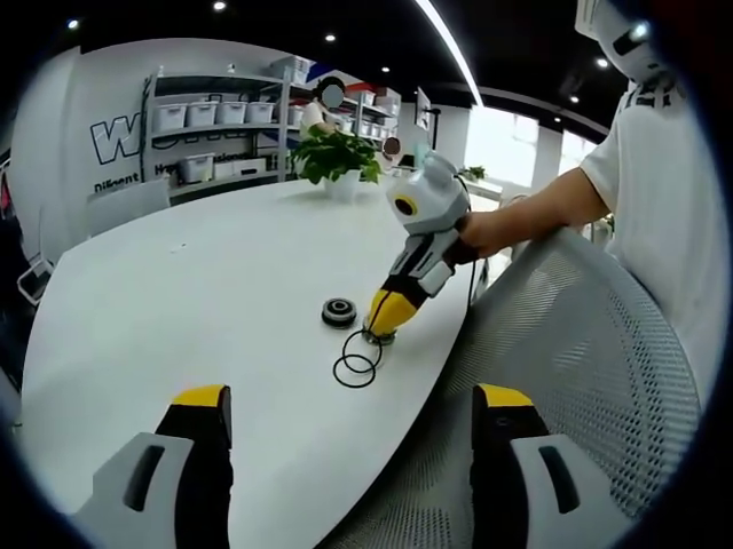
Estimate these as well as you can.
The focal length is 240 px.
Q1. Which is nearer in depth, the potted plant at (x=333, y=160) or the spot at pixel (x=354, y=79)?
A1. The potted plant at (x=333, y=160)

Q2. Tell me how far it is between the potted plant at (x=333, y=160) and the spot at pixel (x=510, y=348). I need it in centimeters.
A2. 85.8 cm

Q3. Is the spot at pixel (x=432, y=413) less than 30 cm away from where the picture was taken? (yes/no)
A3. Yes

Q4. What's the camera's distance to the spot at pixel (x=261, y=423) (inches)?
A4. 6.8 in

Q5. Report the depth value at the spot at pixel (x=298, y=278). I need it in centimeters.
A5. 38.9 cm

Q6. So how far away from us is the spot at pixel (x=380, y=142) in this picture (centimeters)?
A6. 385.1 cm

